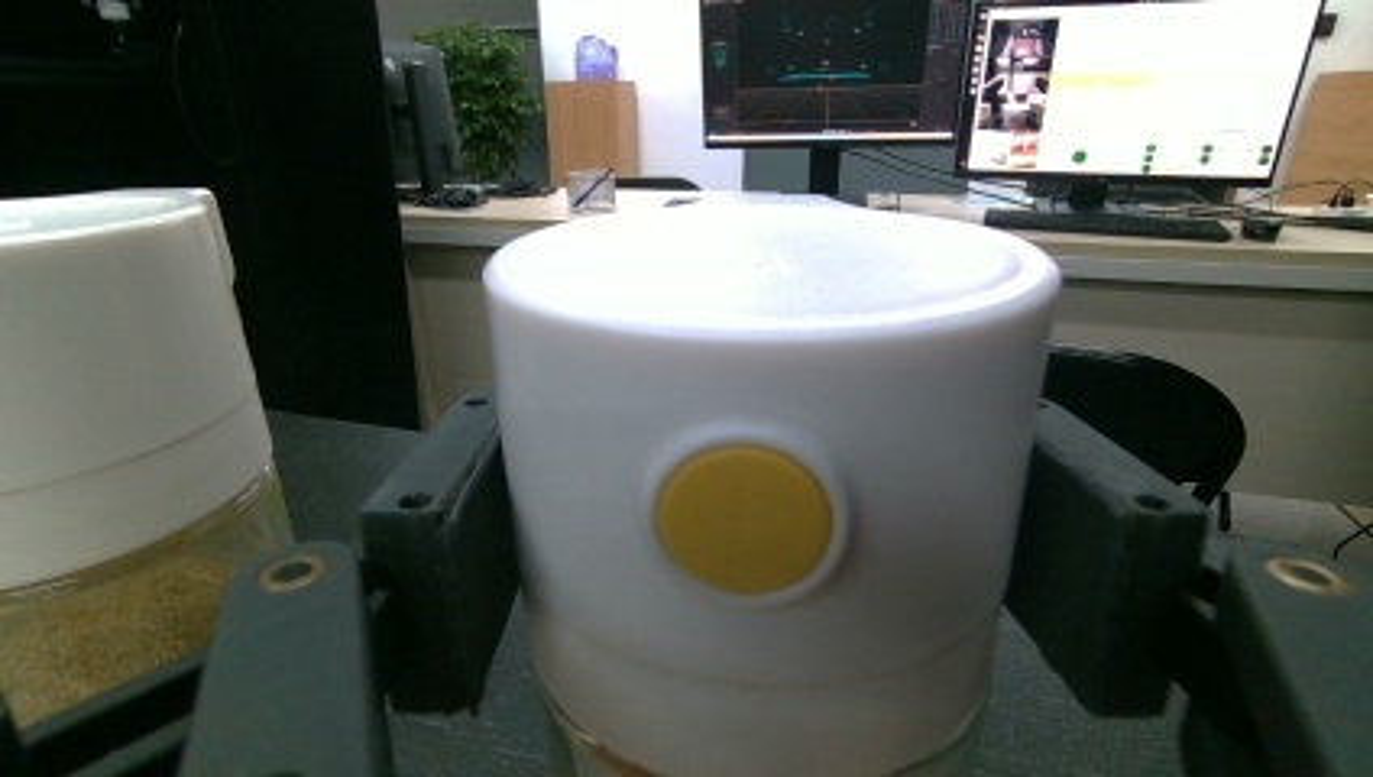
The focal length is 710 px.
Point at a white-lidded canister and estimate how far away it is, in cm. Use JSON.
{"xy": [769, 357], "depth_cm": 5.6}
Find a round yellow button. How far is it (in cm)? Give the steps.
Location: (746, 519)
Edge pixels: (658, 521), (830, 521)
Apparent span = 830 - 658 = 172 px
True span: about 1.5 cm
Distance = focal length * true span / apparent span = 710 * 1.5 / 172 = 6.2 cm
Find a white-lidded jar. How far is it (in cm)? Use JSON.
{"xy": [140, 490], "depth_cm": 10.5}
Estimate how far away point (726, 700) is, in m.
0.068
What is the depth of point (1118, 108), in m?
1.419
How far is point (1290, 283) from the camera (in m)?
1.211
